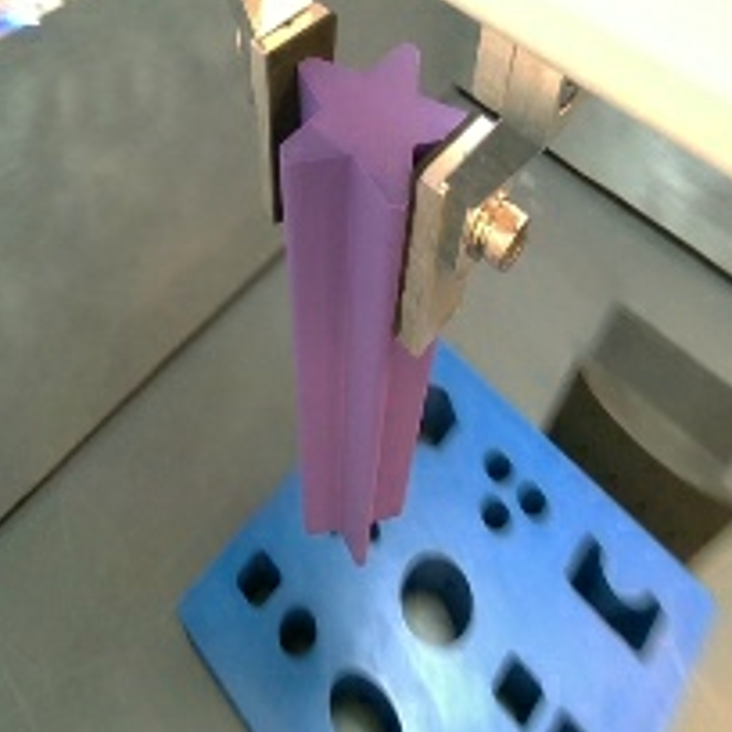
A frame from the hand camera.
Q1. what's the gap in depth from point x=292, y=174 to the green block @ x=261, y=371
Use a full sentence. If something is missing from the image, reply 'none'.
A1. none

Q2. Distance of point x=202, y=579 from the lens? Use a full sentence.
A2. The distance between the camera and point x=202, y=579 comes out to 32.9 centimetres.

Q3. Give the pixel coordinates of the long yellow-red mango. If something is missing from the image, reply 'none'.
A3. none

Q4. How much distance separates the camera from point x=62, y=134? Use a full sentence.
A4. Looking through the camera, point x=62, y=134 is about 39.3 centimetres away.

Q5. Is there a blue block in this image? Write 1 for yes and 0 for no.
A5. 1

